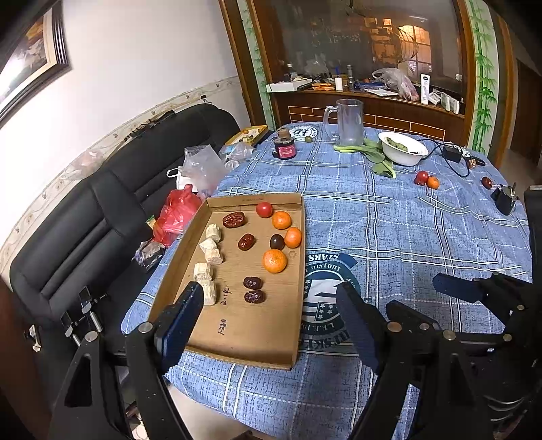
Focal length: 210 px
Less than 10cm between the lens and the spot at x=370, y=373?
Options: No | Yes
No
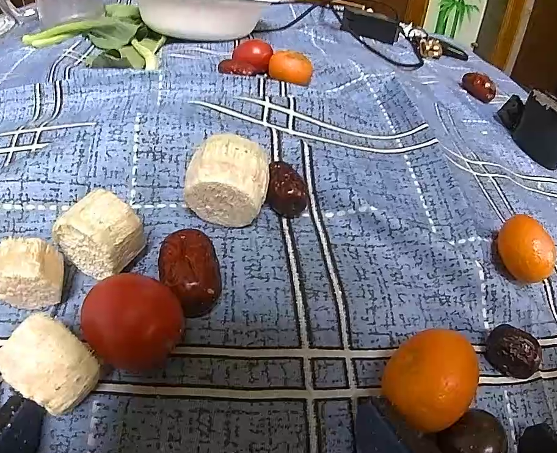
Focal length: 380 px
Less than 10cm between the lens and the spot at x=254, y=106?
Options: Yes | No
No
